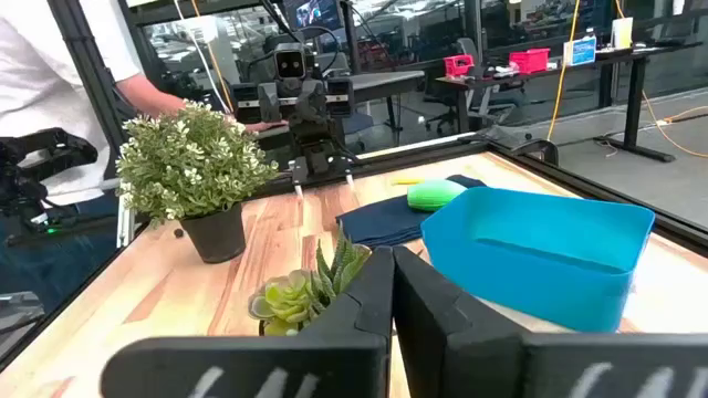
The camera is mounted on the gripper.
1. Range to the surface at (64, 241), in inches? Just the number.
28.2
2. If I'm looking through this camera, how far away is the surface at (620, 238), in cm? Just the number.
35.1
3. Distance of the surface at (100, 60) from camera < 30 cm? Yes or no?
No
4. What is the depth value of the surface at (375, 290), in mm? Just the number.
76
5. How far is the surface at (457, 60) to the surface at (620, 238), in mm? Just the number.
2738
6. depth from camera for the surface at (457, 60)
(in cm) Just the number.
279.6
